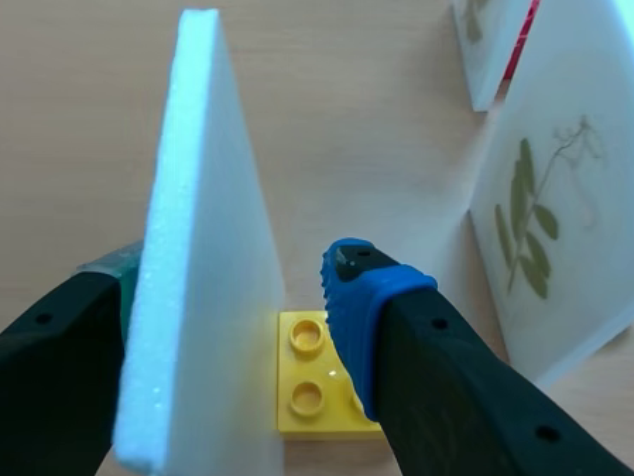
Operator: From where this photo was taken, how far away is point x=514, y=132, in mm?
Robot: Approximately 137 mm
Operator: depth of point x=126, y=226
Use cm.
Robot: Approximately 19.6 cm
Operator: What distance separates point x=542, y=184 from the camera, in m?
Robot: Approximately 0.123 m
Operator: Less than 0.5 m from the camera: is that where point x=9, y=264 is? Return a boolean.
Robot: True
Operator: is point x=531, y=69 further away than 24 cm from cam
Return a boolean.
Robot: False
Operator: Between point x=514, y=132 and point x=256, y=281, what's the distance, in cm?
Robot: Approximately 7.8 cm
